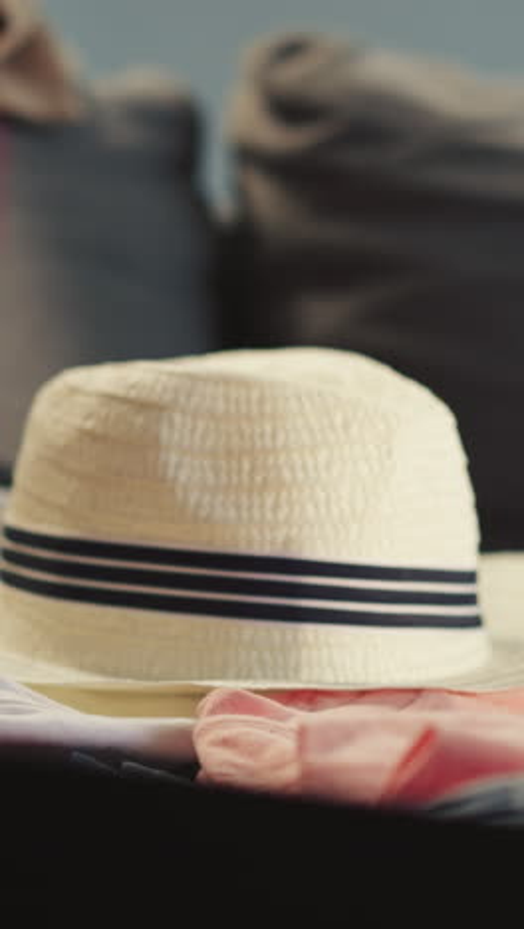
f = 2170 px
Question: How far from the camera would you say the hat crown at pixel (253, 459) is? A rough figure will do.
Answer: 844 mm.

